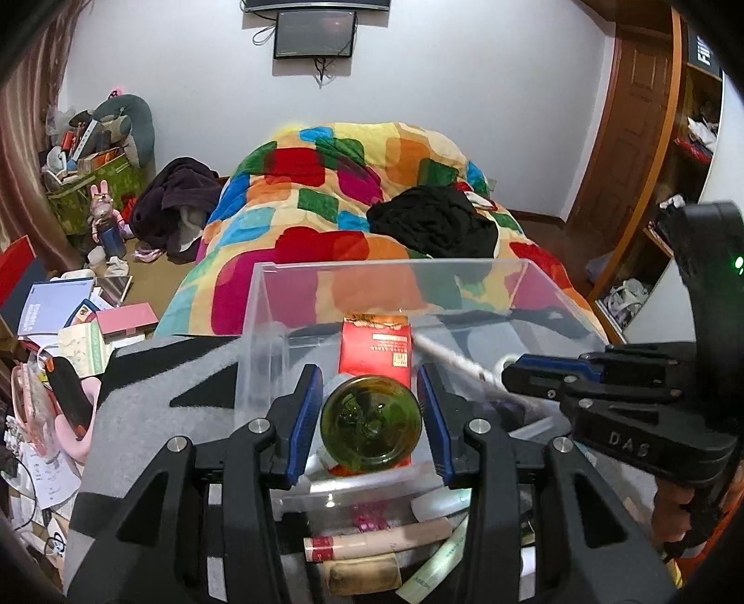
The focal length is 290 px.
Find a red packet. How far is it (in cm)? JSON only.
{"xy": [375, 346], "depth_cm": 21.5}
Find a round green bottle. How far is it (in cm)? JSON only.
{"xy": [371, 423], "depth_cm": 9.9}
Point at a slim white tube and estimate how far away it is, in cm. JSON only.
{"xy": [447, 360], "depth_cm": 22.5}
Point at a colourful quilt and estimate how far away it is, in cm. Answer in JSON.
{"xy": [326, 186], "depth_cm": 66.6}
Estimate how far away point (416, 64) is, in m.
1.176
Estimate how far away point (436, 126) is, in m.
1.480
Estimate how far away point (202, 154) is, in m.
1.303
